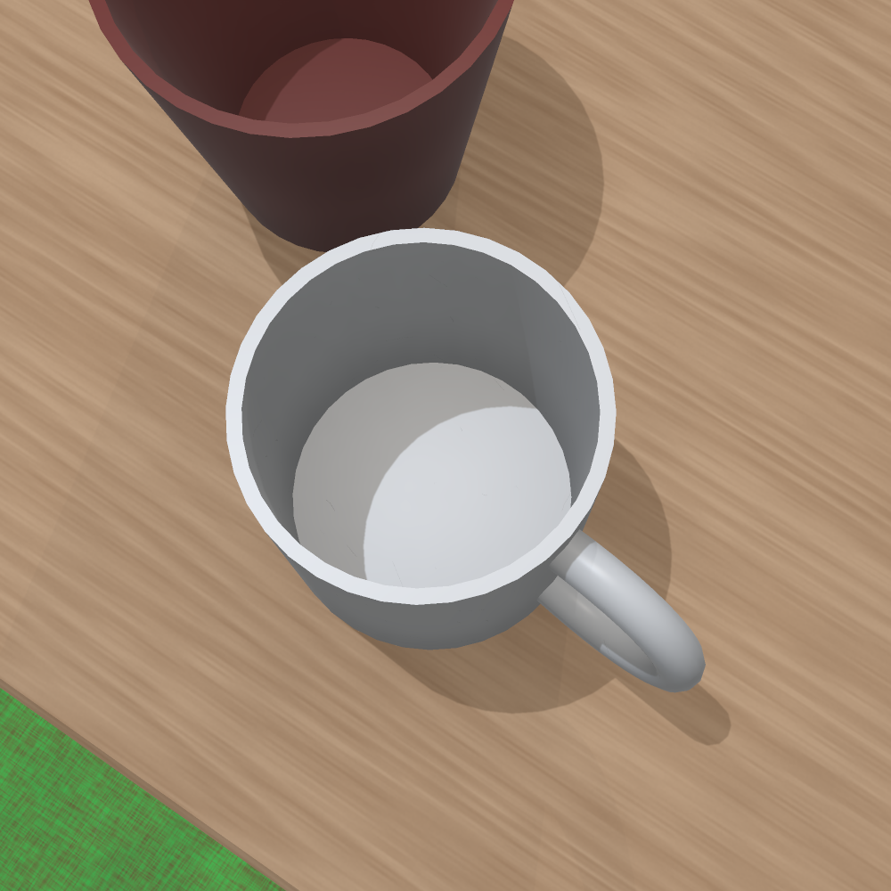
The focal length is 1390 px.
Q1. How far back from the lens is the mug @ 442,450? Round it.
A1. roughly 34cm

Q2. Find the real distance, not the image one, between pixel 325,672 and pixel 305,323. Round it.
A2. roughly 9cm

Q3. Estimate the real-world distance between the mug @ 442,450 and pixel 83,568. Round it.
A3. roughly 9cm

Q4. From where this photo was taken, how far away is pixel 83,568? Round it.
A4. roughly 34cm

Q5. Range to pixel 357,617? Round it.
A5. roughly 30cm

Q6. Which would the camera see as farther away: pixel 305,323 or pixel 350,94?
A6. pixel 350,94

